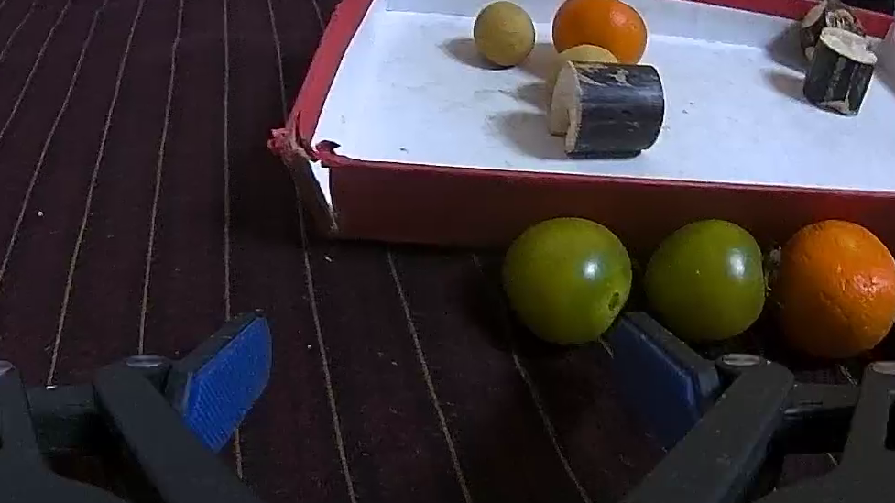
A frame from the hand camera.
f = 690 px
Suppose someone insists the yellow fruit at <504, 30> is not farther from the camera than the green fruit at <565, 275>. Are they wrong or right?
wrong
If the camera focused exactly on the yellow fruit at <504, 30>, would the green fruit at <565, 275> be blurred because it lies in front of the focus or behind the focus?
in front of the focus
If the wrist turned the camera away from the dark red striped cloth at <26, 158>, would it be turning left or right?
right
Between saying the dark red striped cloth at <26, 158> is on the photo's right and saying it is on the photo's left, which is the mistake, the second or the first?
the first
